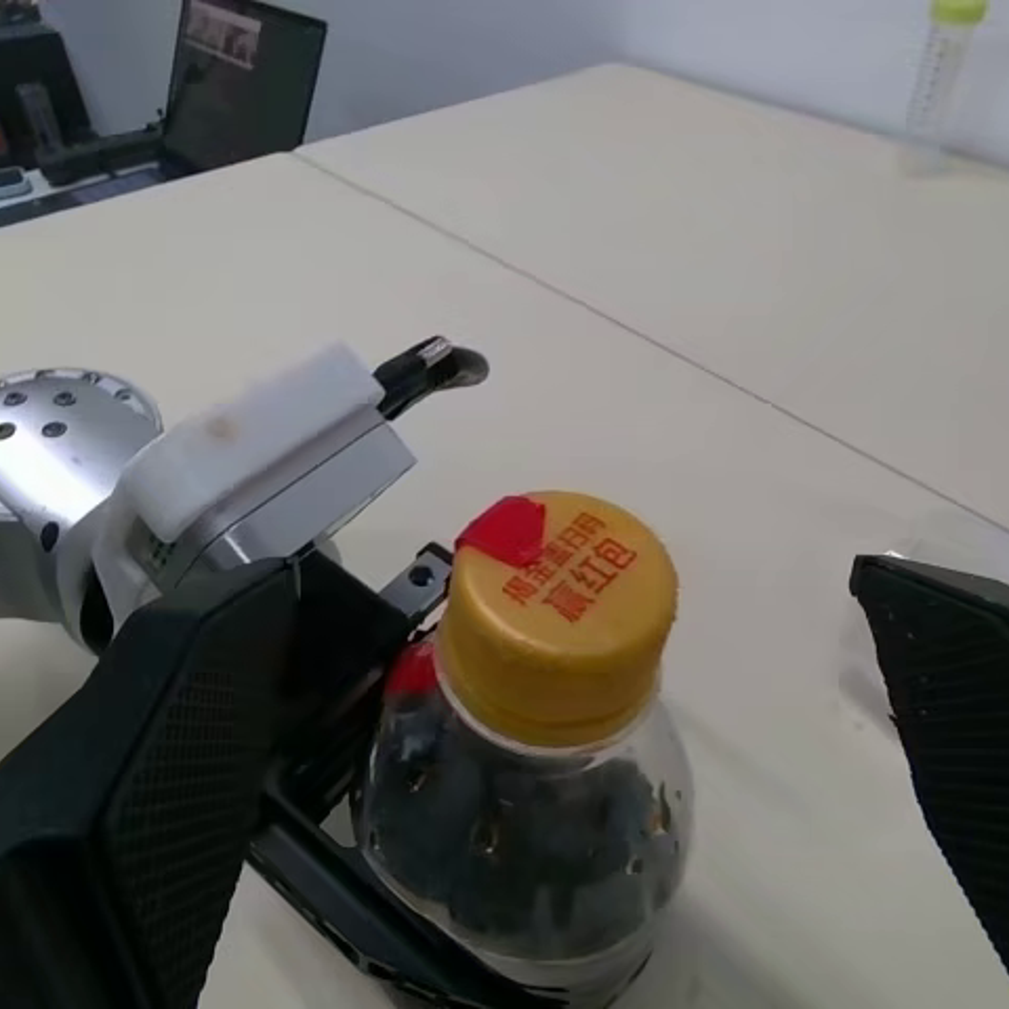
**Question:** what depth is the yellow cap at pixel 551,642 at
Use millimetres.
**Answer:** Approximately 96 millimetres.

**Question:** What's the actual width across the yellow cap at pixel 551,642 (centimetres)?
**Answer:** 2.7 centimetres, roughly.

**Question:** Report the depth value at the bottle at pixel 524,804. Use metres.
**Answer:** It's about 0.121 metres away.

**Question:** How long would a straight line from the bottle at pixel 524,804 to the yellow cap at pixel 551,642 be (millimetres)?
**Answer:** 37 millimetres or so.

